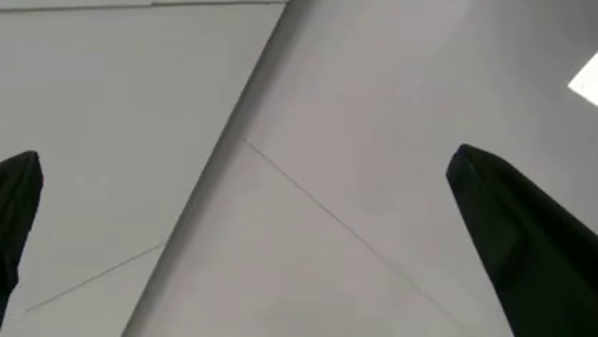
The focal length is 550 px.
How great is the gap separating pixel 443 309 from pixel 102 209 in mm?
454

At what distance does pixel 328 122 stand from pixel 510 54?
21.6 cm

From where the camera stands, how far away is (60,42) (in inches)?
14.00

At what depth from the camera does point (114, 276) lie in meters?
0.62

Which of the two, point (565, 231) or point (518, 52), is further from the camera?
point (518, 52)

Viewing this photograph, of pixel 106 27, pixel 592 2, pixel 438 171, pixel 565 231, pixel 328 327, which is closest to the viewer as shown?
pixel 565 231

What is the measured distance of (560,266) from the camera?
10.0 centimetres

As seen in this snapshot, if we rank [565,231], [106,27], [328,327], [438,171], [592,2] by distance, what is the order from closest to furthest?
1. [565,231]
2. [106,27]
3. [592,2]
4. [438,171]
5. [328,327]

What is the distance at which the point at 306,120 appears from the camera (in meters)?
0.74

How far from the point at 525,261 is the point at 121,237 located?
20.56 inches

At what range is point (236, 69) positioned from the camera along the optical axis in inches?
20.93

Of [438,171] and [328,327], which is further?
[328,327]

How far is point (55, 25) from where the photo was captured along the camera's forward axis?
0.34m

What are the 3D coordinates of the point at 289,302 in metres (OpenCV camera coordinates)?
(-0.017, 0.201, 0.821)

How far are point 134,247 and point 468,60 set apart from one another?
0.42 metres

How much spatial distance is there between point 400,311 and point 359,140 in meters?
0.23

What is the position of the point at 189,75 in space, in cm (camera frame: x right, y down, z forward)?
(-9.8, -8.1, 48.3)

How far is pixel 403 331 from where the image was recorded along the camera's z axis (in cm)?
76.1

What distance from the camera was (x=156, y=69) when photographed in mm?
445

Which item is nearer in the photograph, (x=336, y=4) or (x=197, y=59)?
(x=197, y=59)

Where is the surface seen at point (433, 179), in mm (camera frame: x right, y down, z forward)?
(155, 14, 694)

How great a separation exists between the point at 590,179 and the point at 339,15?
32.3 cm

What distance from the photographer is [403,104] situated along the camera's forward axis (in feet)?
2.25
